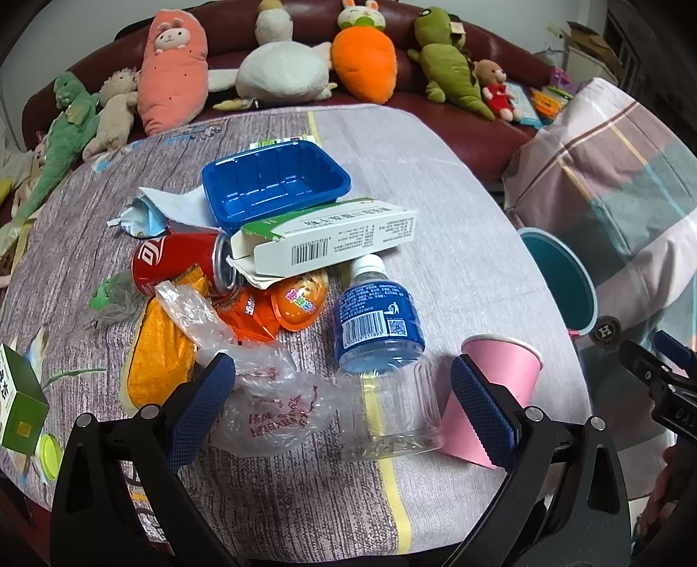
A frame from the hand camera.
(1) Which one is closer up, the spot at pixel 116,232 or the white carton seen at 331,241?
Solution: The white carton seen at 331,241 is nearer the lens.
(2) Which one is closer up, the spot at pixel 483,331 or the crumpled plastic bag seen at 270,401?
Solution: The crumpled plastic bag seen at 270,401 is nearer the lens.
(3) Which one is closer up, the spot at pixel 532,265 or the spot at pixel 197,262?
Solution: The spot at pixel 197,262 is nearer the lens.
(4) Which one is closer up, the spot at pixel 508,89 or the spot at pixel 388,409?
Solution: The spot at pixel 388,409 is nearer the lens.
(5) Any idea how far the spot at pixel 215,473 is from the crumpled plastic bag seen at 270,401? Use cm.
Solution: Looks like 7.9 cm.
